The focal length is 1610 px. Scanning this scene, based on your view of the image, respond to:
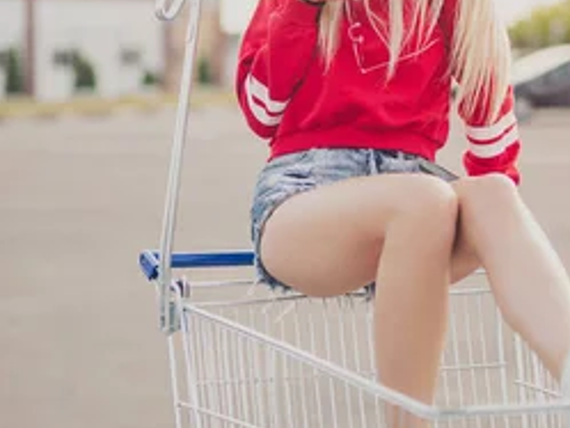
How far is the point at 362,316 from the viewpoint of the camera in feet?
12.0

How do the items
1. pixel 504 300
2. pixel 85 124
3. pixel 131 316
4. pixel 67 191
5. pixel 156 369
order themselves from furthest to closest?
1. pixel 85 124
2. pixel 67 191
3. pixel 131 316
4. pixel 156 369
5. pixel 504 300

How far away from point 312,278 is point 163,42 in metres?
61.1

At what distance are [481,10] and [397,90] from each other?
0.71 feet

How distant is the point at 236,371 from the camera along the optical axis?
3.02m

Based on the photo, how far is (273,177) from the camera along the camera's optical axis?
3036mm

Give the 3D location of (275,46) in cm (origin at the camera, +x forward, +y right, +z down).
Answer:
(295, -2, -31)

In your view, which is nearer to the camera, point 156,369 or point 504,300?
point 504,300

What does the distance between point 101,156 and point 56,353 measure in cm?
1562

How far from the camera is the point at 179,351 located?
813 centimetres

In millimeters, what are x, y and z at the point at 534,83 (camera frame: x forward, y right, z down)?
(34465, 5349, -2797)

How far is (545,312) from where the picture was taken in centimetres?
260

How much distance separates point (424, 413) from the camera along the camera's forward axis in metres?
2.34

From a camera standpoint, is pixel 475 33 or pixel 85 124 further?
pixel 85 124

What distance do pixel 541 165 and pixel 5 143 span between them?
1068 centimetres

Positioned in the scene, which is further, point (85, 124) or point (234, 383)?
point (85, 124)

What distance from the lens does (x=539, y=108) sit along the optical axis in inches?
1372

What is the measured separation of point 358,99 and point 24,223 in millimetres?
11305

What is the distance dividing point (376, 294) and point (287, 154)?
0.43 meters

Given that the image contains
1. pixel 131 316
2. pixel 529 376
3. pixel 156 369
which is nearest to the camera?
pixel 529 376

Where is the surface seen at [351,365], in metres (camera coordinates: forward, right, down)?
(4.29, 0.18, 0.40)

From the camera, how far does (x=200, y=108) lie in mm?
44011

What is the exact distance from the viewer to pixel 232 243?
12.6m
